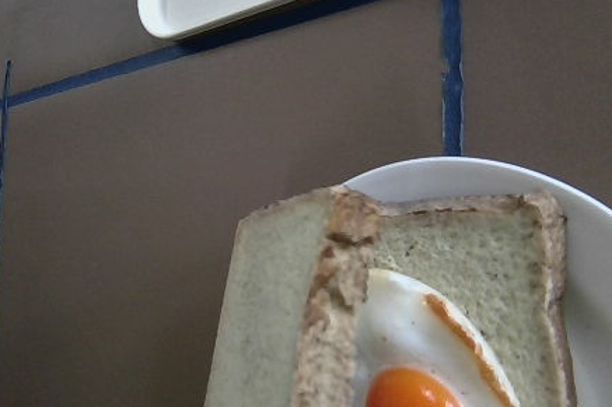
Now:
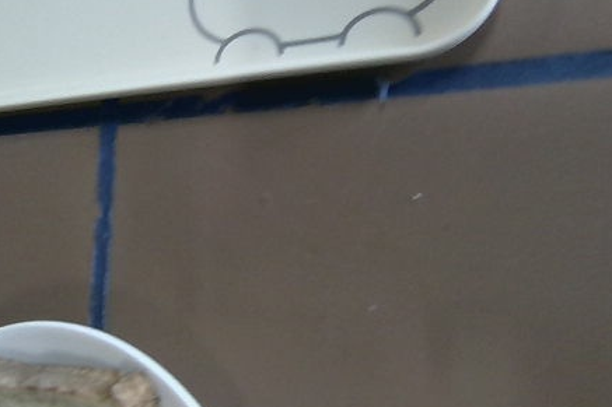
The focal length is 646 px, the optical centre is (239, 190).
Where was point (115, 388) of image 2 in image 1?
[527, 197]
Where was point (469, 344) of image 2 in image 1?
out of view
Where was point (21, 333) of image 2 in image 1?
[390, 175]
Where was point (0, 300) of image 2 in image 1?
[339, 169]
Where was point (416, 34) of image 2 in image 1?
out of view
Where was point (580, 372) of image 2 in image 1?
out of view
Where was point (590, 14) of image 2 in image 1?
out of view
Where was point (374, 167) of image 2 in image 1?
out of view
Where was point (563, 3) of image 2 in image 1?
out of view
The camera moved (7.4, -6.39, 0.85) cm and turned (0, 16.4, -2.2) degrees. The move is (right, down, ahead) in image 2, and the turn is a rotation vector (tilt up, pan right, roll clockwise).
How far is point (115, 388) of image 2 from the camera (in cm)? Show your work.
Same point in image 1: (527, 197)
Lens distortion: small
With the camera's turn undone = (527, 197) rotated by (0, -16.4, 2.2) degrees = (325, 203)
Parallax in x = 325 - 115 = 210 px
Pixels from centre = 325 - 239 = 86 px
Depth = (focal length * move right - pixels from centre * move ahead) / parallax = (646 * 7.4 - 86 * 0.85) / 210 = (4780.4 - 73.1) / 210 = 4707.3 / 210 = 22.4 cm
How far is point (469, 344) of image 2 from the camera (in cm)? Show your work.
Same point in image 1: out of view, so can't triangulate
Depth ~ 22.5 cm
